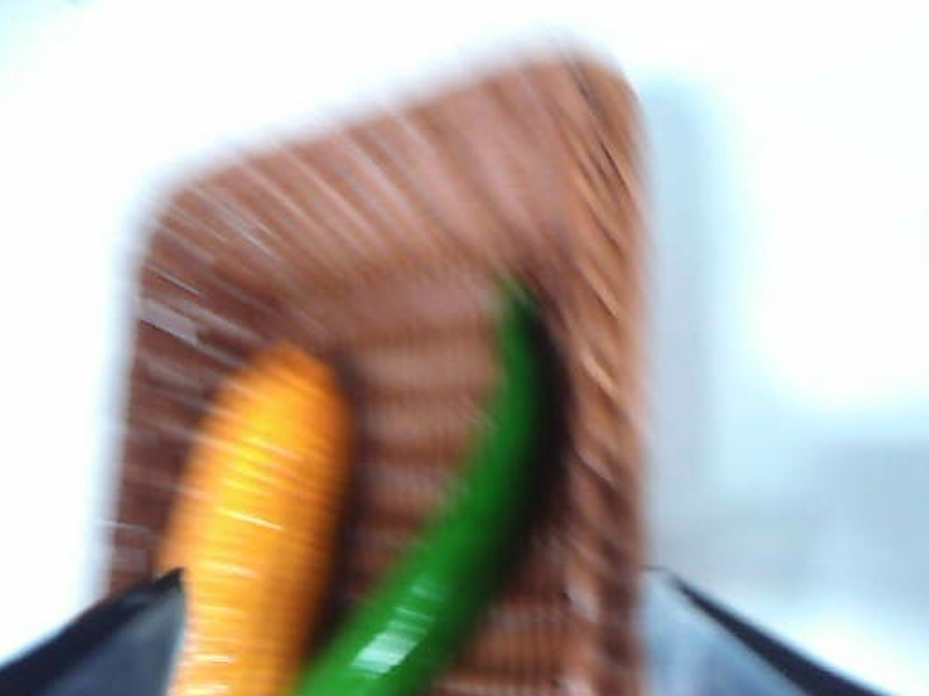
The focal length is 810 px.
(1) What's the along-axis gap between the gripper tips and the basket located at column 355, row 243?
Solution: I'd say 19 centimeters.
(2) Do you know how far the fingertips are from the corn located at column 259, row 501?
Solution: Looks like 15 centimeters.
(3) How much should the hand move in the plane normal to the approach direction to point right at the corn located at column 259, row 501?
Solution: Shift 5 centimeters left and 4 centimeters down.
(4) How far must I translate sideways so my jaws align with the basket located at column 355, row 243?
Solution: Just about 2 centimeters left.
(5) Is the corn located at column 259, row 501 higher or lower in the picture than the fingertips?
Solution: In the picture, the corn located at column 259, row 501 appears higher than the fingertips.
